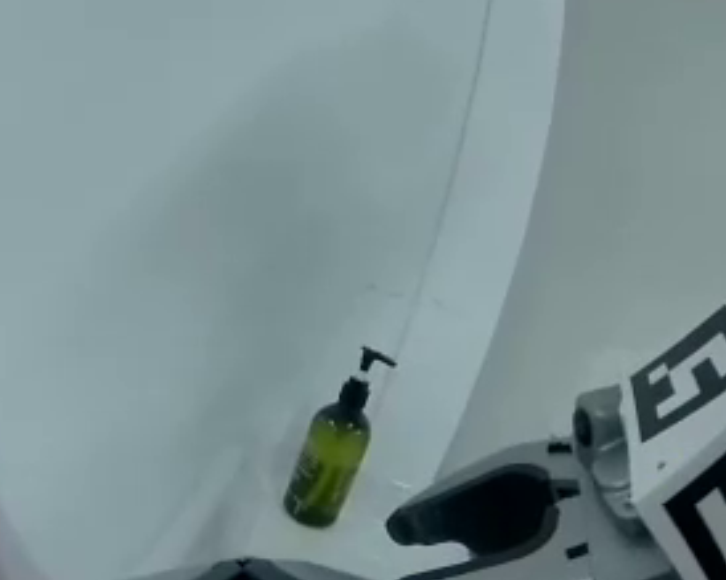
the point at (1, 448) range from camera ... 15.9 in
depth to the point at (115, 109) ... 17.1 in
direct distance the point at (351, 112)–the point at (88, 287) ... 14.8 in
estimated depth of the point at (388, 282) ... 17.5 in
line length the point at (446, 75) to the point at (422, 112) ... 2.2 in
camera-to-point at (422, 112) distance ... 17.9 in
